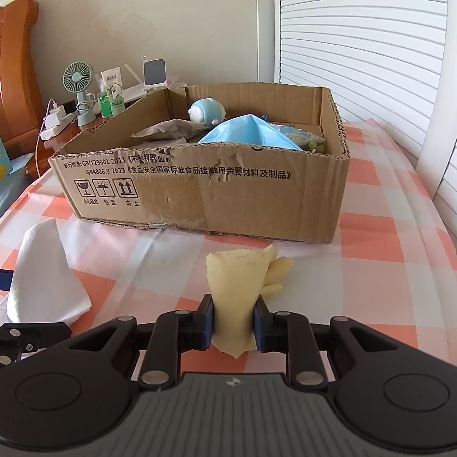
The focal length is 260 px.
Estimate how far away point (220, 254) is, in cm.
15.4
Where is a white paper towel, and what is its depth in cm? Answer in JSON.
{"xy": [45, 291], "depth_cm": 14.5}
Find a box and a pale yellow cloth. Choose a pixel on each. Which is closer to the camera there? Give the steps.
Box: pixel (221, 187), depth: about 17.4 cm
Pale yellow cloth: pixel (239, 275), depth: about 14.3 cm
Comparison: 14.3 < 17.4
Closer: pale yellow cloth
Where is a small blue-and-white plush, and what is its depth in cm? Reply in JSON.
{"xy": [206, 111], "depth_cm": 31.0}
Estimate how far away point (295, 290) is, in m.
0.172
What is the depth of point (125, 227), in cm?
22.6
